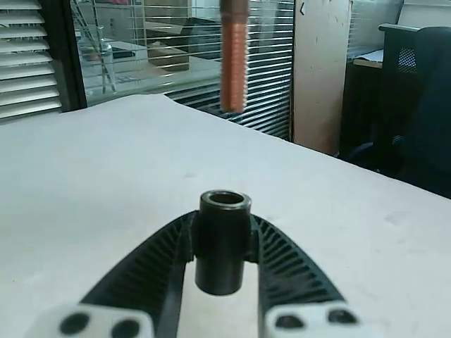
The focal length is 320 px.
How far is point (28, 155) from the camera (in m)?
0.46
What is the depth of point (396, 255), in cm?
30.8
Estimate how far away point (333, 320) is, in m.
0.07
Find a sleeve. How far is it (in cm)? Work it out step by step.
Location: (223, 240)
Opposite edges: (216, 295), (224, 190)
Size in the image = sqrt((224 - 216)**2 + (295 - 190)**2) = 105 px
Actual size ~ 4.2 cm
Depth = focal length * actual size / size in the image = 320 * 4.2 / 105 = 12.8 cm
